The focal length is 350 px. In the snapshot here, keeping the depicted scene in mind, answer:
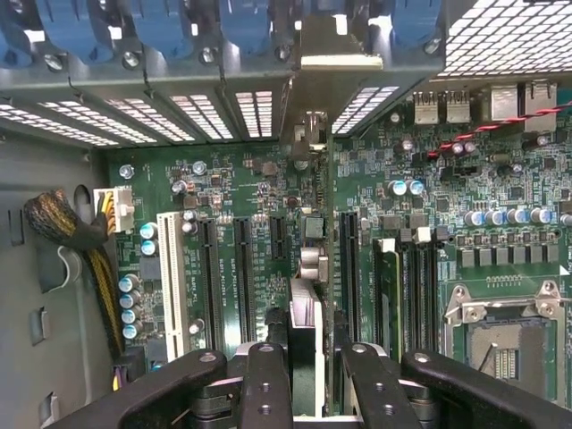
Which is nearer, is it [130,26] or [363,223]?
[130,26]

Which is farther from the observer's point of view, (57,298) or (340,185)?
(340,185)

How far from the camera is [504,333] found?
212 millimetres

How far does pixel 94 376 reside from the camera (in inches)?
7.29

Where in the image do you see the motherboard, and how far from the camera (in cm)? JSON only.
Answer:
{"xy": [231, 179], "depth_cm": 20.3}

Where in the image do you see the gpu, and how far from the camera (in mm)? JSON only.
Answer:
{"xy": [306, 308], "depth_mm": 126}

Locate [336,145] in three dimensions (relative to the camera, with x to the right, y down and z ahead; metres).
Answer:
(0.030, -0.043, 0.205)

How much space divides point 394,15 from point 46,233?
5.49 inches

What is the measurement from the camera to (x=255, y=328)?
0.21m

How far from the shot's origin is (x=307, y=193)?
205 mm

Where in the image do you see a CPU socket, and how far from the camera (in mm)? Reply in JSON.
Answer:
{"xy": [504, 344], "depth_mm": 212}

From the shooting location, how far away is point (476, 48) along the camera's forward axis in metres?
0.14

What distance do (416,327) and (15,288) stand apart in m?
0.20

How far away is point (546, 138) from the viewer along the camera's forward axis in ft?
0.68

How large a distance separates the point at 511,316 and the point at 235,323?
0.17m

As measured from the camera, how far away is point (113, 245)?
0.656 feet

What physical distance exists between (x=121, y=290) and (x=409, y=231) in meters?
0.16

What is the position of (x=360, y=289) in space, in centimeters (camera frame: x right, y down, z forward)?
(4.5, 4.2, 20.9)

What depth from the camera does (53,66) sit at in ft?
0.30

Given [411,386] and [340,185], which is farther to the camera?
[340,185]
